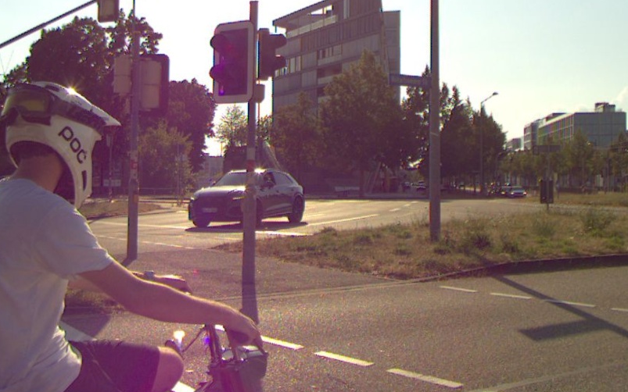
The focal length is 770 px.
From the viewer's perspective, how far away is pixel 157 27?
220ft

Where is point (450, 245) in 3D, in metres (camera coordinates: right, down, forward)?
(2.10, 0.74, 12.62)

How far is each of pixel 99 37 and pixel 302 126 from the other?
63.5 ft

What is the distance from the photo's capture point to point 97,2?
1863cm

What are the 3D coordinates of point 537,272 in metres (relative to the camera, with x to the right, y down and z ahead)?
(2.97, 0.98, 10.96)

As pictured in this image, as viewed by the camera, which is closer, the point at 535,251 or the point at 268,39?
the point at 268,39

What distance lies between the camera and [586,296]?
29.9 feet

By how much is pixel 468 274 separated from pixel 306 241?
11.4 feet

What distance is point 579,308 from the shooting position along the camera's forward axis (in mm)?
8287

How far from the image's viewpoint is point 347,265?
11.3 metres

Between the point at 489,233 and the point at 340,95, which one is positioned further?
the point at 340,95

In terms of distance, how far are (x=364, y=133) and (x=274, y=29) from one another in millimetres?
60179

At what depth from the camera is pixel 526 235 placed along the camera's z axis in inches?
564

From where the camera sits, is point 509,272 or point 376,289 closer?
point 376,289

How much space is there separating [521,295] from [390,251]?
3.37 meters

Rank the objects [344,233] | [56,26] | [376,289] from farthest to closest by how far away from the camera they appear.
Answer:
[56,26] → [344,233] → [376,289]

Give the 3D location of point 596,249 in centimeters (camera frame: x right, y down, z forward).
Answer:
(438, 79, 1291)

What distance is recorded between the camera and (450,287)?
951 centimetres

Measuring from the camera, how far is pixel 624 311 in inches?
328

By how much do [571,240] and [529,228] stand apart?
1.61 meters

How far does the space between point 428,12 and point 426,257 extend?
519 centimetres

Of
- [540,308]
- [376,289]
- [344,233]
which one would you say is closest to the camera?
[540,308]

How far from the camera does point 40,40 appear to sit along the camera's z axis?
6600cm
